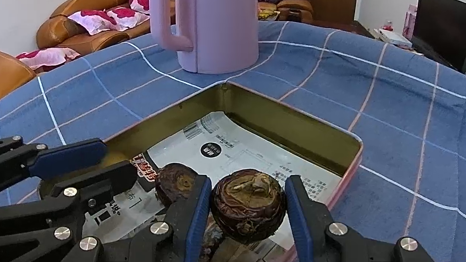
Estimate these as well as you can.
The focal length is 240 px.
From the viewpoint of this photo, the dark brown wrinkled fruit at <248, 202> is 0.10 m away.
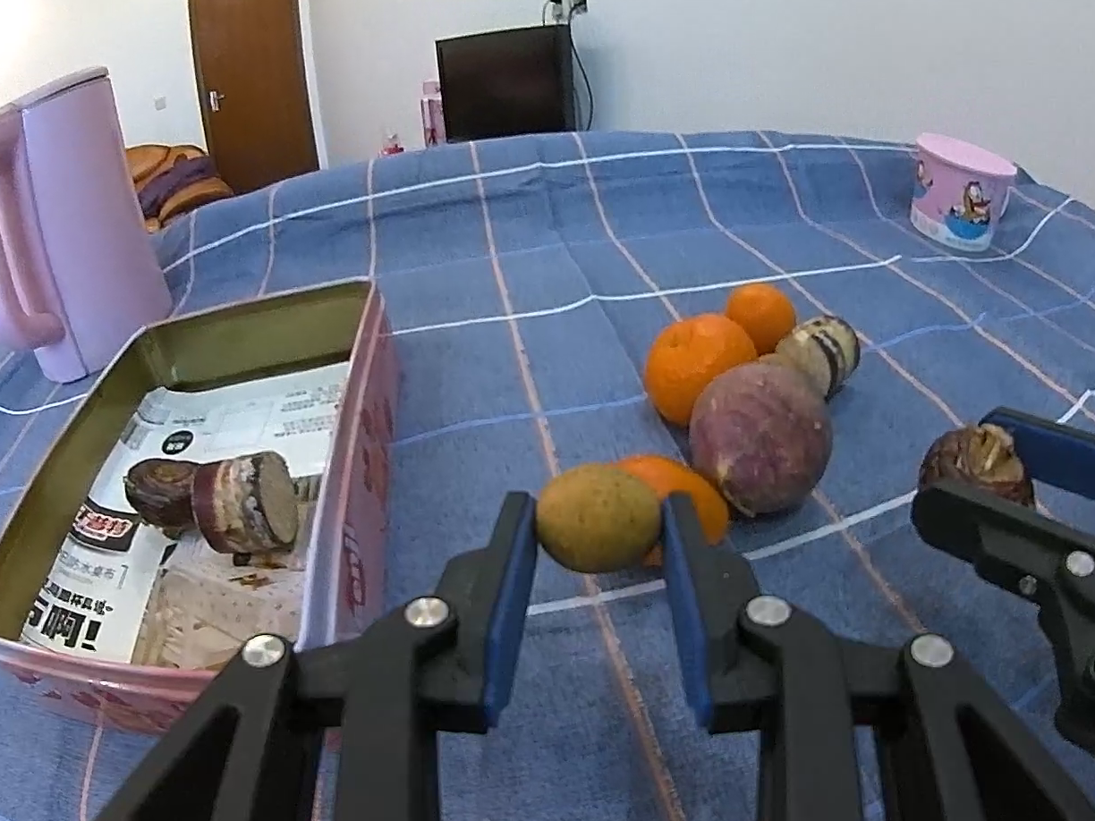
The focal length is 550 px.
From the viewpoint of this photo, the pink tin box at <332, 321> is 0.25 m away.
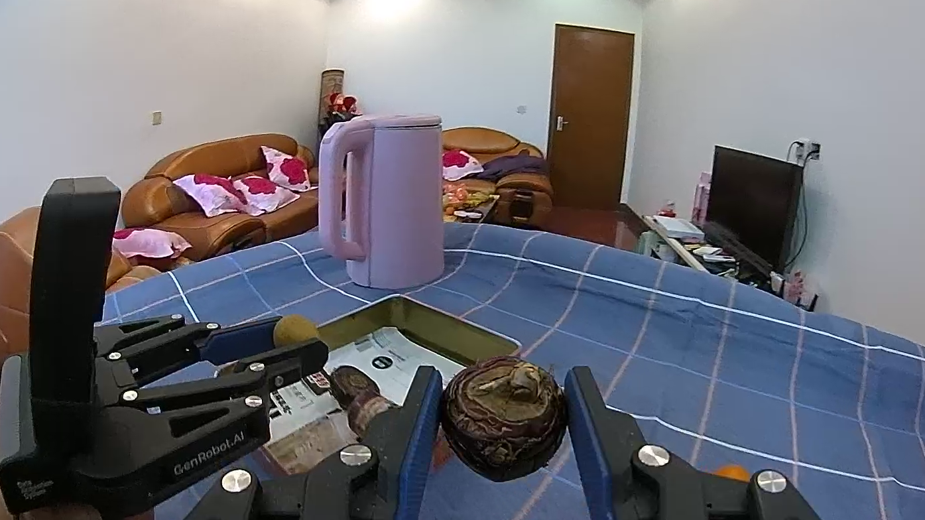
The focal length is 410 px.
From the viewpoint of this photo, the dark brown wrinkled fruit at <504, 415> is 0.10 m away.
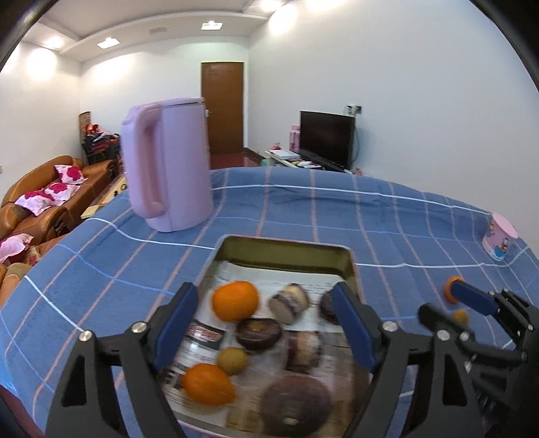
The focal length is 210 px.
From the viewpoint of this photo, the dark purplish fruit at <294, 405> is 0.09 m away.
